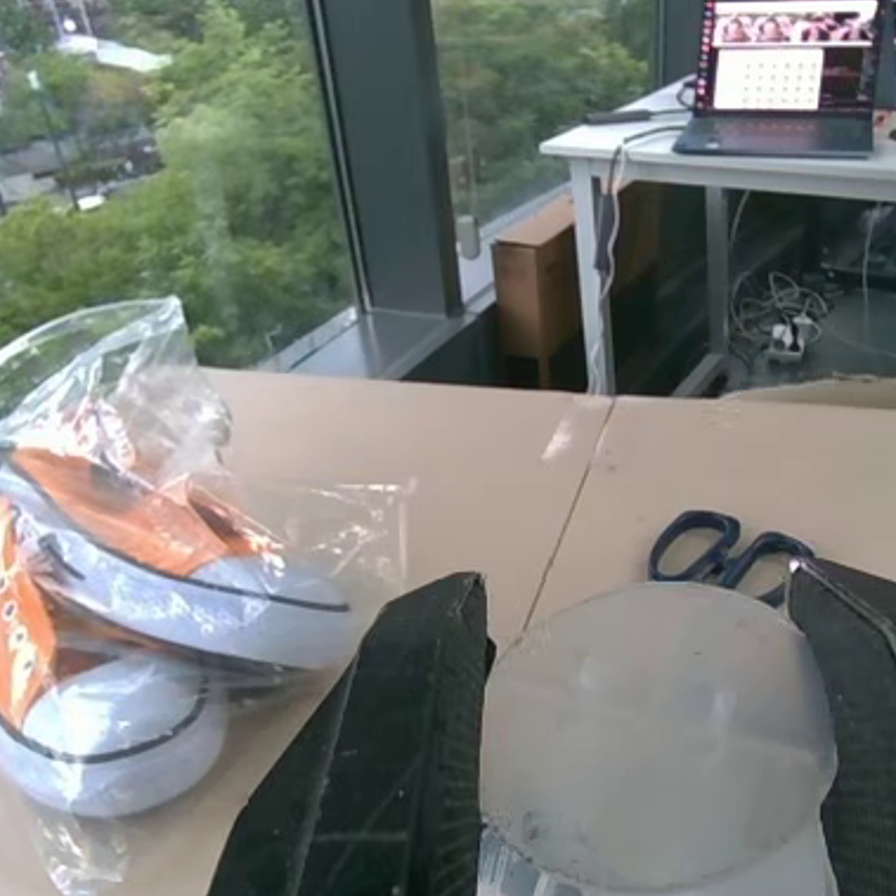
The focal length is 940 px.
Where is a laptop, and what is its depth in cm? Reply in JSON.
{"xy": [790, 57], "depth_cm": 143.4}
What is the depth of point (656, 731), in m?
0.097
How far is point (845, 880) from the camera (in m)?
0.087
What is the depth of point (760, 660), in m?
0.101
